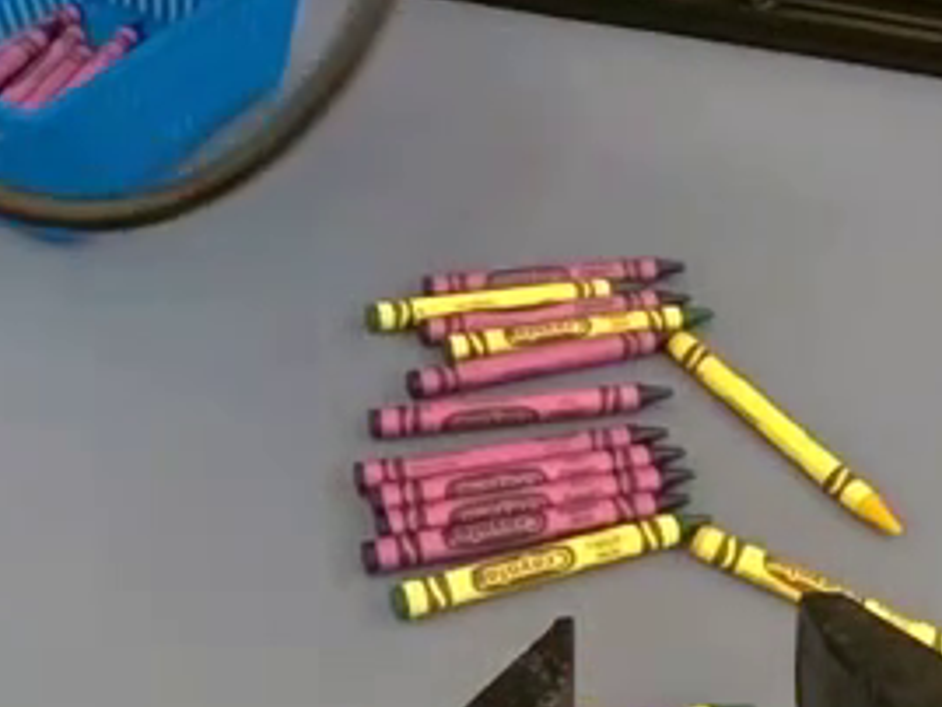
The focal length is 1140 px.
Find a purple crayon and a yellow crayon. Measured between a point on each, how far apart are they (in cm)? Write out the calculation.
Purple crayon: pixel (593, 351), depth ≈ 35.0 cm
Yellow crayon: pixel (828, 470), depth ≈ 32.9 cm
Gap in the image plane ≈ 7.6 cm
Depth gap = 35.0 - 32.9 = 2.1 cm
Straight-line distance = sqrt(gap in the image plane^2 + depth gap^2) = sqrt(7.6^2 + 2.1^2) = 7.9 cm
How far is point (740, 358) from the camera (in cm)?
36.6
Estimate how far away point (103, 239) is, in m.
0.359
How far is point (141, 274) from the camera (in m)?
0.351
